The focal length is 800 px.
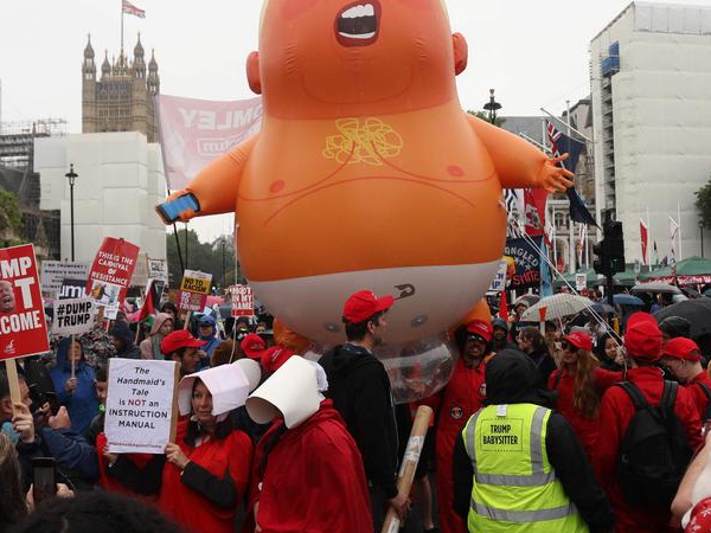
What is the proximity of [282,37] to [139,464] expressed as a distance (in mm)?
3847

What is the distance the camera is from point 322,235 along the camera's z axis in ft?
20.7

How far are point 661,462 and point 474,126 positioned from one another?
4.10 m

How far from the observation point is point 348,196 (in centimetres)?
630

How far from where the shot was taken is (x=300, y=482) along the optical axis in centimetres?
346

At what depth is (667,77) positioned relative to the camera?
168 feet

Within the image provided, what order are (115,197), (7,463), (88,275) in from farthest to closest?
(115,197), (88,275), (7,463)

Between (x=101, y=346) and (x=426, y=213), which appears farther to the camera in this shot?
(x=101, y=346)

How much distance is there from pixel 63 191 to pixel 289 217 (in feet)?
228

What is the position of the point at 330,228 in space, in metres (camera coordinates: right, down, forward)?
(-0.19, -0.30, 6.29)

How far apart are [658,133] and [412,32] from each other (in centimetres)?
4956

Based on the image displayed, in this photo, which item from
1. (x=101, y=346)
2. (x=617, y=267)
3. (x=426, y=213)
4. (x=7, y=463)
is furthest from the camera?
(x=617, y=267)

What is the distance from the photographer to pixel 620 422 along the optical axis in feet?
13.7

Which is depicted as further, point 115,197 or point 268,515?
point 115,197

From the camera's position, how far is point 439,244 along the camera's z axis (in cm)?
636

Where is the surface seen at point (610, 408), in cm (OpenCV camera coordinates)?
(138, 77, 422)

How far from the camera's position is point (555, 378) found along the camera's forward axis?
6569 millimetres

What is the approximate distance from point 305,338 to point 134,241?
57.9 meters

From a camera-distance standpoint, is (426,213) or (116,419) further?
(426,213)

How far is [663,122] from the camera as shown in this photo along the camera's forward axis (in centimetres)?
5165

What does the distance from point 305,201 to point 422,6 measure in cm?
187

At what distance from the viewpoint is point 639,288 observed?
18426 millimetres

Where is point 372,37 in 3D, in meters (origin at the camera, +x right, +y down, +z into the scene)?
(0.14, -1.81, 6.38)
